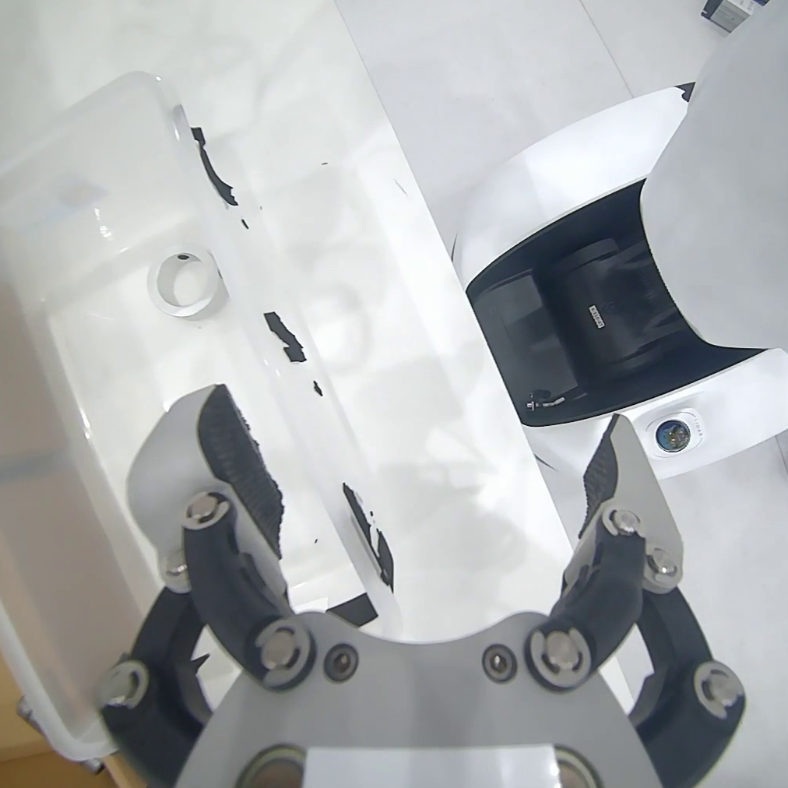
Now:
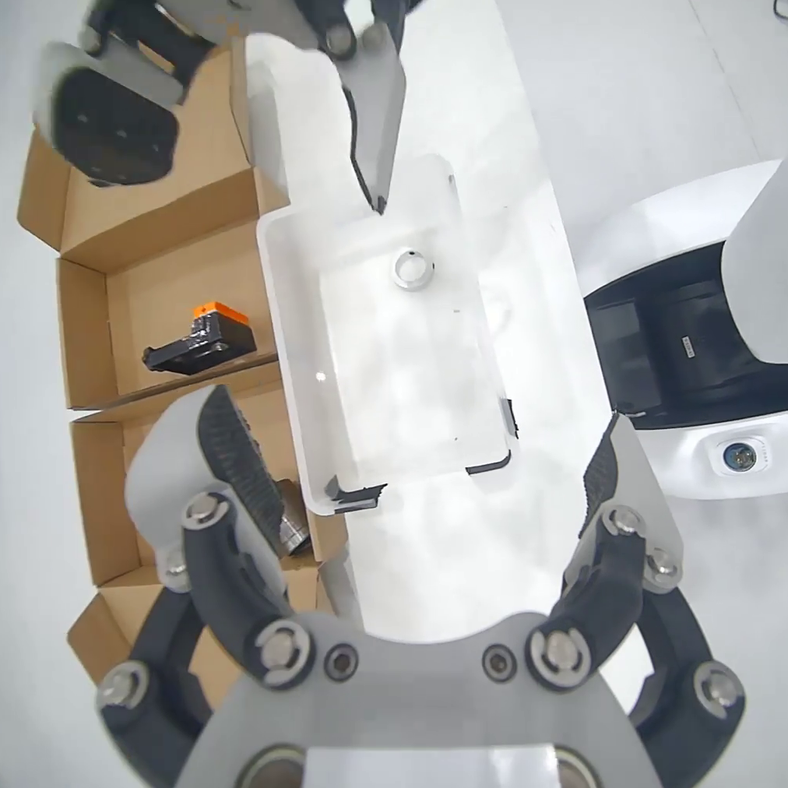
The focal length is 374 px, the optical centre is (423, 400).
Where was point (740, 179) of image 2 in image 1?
[624, 119]
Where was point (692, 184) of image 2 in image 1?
[574, 127]
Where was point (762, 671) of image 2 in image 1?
[715, 620]
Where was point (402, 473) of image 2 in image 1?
hidden
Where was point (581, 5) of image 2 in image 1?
out of view
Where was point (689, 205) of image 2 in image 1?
[575, 151]
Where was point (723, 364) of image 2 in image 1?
[637, 330]
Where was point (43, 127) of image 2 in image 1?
out of view
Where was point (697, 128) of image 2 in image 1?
[565, 70]
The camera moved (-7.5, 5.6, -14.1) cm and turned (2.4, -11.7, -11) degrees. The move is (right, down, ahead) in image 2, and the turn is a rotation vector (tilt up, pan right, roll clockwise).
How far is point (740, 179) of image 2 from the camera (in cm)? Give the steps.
Same point in image 1: (624, 119)
Lens distortion: too large to triangulate
Depth by eye ≈ 62.3 cm
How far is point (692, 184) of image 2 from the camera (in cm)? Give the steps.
Same point in image 1: (574, 127)
Lens distortion: too large to triangulate
Depth by eye ≈ 64.7 cm
